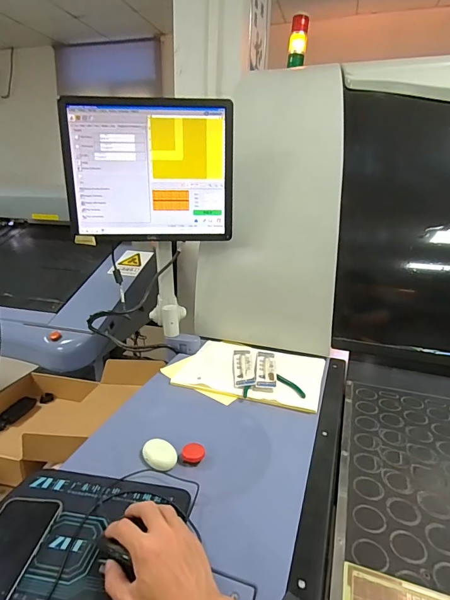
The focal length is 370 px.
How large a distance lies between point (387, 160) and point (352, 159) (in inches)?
3.58

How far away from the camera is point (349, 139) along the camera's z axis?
1007 millimetres

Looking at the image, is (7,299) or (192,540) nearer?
(192,540)

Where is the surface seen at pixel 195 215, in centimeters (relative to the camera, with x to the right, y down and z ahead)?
(-7.2, -20.3, 88.7)

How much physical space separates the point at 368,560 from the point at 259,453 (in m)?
0.226

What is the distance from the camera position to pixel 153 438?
64.8cm

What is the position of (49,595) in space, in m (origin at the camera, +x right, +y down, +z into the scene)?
(-0.185, 0.313, 0.390)

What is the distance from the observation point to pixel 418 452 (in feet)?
2.042

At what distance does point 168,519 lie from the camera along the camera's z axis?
41.4 centimetres

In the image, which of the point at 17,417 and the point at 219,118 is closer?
the point at 219,118

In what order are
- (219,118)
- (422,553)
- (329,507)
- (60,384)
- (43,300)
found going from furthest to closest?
(43,300), (60,384), (219,118), (329,507), (422,553)

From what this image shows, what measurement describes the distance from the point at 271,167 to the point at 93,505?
2.698 ft

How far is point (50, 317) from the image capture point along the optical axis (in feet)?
5.126

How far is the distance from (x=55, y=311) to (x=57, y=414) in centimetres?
53.0

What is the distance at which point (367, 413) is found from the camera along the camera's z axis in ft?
2.407

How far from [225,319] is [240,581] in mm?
685

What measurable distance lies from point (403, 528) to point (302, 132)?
0.848 metres

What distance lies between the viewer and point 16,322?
150.4cm

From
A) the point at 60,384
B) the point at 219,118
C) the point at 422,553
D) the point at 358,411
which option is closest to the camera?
the point at 422,553

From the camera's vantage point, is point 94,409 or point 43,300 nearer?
point 94,409

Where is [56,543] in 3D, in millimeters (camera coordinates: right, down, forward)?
(-203, 293, 445)

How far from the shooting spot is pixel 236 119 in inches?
38.16

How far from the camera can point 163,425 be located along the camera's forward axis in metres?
0.683
